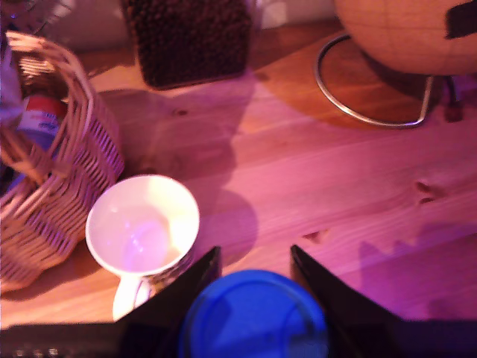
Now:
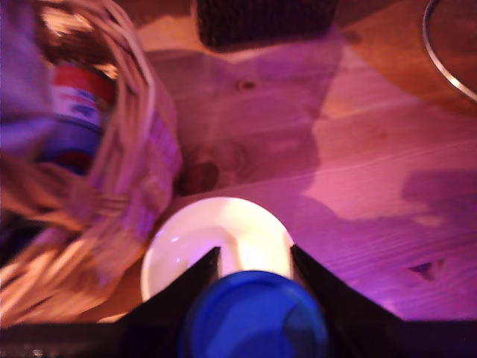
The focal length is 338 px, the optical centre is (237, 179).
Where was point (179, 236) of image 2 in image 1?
[117, 209]
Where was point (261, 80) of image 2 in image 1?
[192, 108]
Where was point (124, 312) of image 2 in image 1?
[78, 280]
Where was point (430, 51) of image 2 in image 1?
[320, 84]
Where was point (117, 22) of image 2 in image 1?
[69, 63]
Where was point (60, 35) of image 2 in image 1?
[31, 76]
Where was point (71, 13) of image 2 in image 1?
[39, 59]
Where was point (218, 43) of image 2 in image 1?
[158, 83]
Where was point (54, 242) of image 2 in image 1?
[21, 192]
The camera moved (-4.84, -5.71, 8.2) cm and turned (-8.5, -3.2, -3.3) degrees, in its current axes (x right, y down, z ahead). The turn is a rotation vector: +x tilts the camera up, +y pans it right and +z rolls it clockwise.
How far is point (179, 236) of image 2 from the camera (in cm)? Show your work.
Match in image 1: (117, 209)
Lens distortion: small
With the camera's turn undone = (117, 209) rotated by (8.5, 3.2, 3.3) degrees = (138, 152)
Disparity in y = 152 - 236 = -84 px
Pixels from centre = 152 - 179 = -27 px
Depth = (focal length × move down - pixels from centre × move ahead) / disparity = (338 × (-5.71) - (-27) × 8.2) / (-84) = (-1929.98 - (-221.4)) / (-84) = -1708.58 / (-84) = 20.3 cm
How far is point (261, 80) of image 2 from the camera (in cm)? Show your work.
Match in image 1: (192, 108)
Lens distortion: small
With the camera's turn undone = (192, 108) rotated by (8.5, 3.2, 3.3) degrees = (215, 52)
Disparity in x = 215 - 261 = -46 px
Pixels from centre = 215 - 237 = -22 px
Depth = (focal length × move right - pixels from centre × move ahead) / disparity = (338 × (-4.84) - (-22) × 8.2) / (-46) = (-1635.92 - (-180.4)) / (-46) = -1455.52 / (-46) = 31.6 cm
